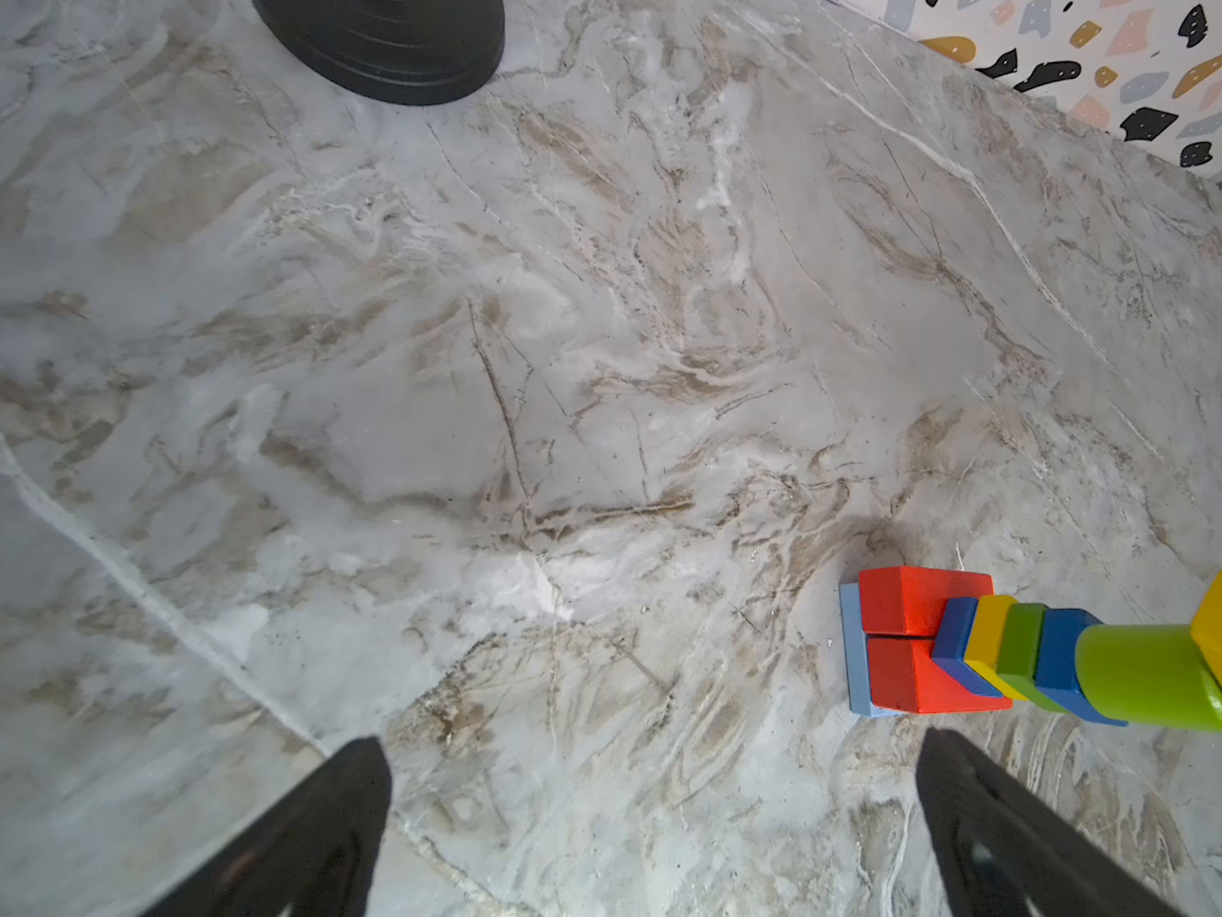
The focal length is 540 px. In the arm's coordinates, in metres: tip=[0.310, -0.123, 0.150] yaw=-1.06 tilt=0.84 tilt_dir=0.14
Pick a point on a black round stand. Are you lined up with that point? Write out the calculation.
Black round stand: at (393, 29)
Spot straight below the gripper: (523, 699)
Offset right in the image ≈ -0.081 m
Offset up in the image ≈ 0.278 m
Image right, in the arm's axes = (cos(yaw), sin(yaw)) = (cos(-1.06), sin(-1.06)) = (0.489, -0.872)
Image up, in the arm's axes = (-sin(yaw), cos(yaw)) = (0.872, 0.489)
Move = offset right * image right + offset up * image up = -0.081 * (0.489, -0.872) + 0.278 * (0.872, 0.489) = (0.203, 0.207) m
Goal = tip + move = (0.310, -0.123) + (0.203, 0.207) = (0.513, 0.084) m
Distance to move = sqrt(0.203^2 + 0.207^2) = 0.290 m
Lined up (within 0.02 m)? 0.290 >= 0.02, so no
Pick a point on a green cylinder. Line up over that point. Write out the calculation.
Green cylinder: at (1141, 669)
Spot straight below the gripper: (523, 699)
Offset right in the image ≈ 0.177 m
Offset up in the image ≈ 0.012 m
Image right, in the arm's axes = (cos(yaw), sin(yaw)) = (cos(-1.06), sin(-1.06)) = (0.489, -0.872)
Image up, in the arm's axes = (-sin(yaw), cos(yaw)) = (0.872, 0.489)
Move = offset right * image right + offset up * image up = 0.177 * (0.489, -0.872) + 0.012 * (0.872, 0.489) = (0.097, -0.148) m
Goal = tip + move = (0.310, -0.123) + (0.097, -0.148) = (0.407, -0.271) m
Distance to move = sqrt(0.097^2 + (-0.148)^2) = 0.177 m
Lined up already (within 0.02 m)? 0.177 >= 0.02, so no
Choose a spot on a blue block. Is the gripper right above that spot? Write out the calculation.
Blue block: at (1056, 680)
Spot straight below the gripper: (523, 699)
Offset right in the image ≈ 0.177 m
Offset up in the image ≈ 0.007 m
Image right, in the arm's axes = (cos(yaw), sin(yaw)) = (cos(-1.06), sin(-1.06)) = (0.489, -0.872)
Image up, in the arm's axes = (-sin(yaw), cos(yaw)) = (0.872, 0.489)
Move = offset right * image right + offset up * image up = 0.177 * (0.489, -0.872) + 0.007 * (0.872, 0.489) = (0.093, -0.151) m
Goal = tip + move = (0.310, -0.123) + (0.093, -0.151) = (0.403, -0.274) m
Distance to move = sqrt(0.093^2 + (-0.151)^2) = 0.177 m
Lined up (within 0.02 m)? 0.177 >= 0.02, so no
